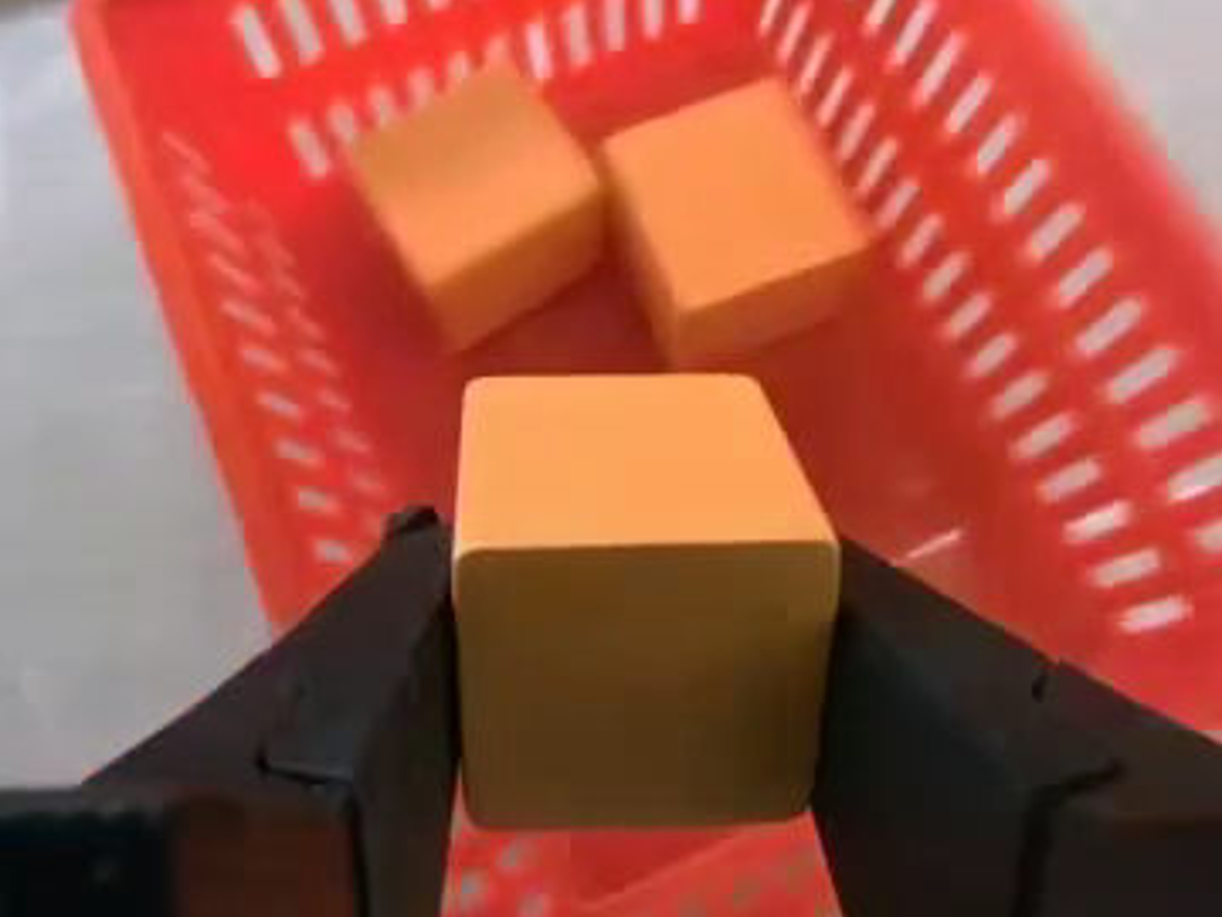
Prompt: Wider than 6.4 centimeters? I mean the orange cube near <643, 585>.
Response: No

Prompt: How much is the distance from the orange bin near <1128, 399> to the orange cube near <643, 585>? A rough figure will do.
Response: 0.09 meters

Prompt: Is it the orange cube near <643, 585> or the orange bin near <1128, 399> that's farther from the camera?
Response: The orange bin

